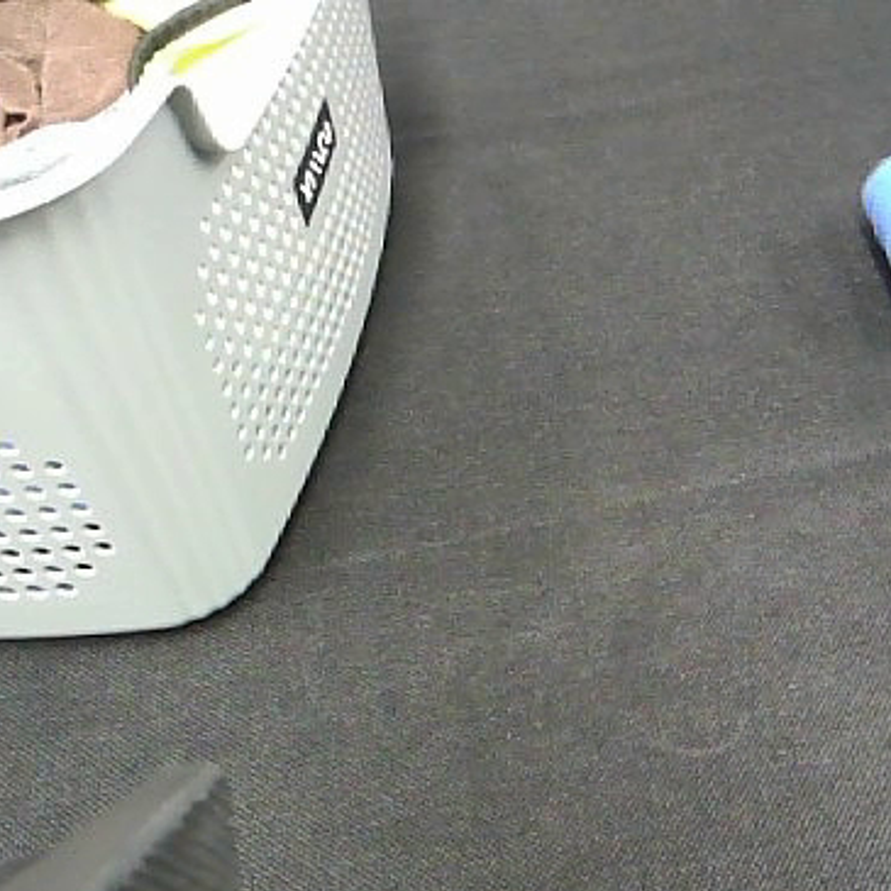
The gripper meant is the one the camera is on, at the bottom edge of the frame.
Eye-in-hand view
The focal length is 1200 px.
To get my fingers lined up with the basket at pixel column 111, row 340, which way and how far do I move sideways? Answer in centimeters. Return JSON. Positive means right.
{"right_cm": -13.4}
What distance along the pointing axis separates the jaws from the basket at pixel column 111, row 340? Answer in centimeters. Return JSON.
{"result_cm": 24.0}
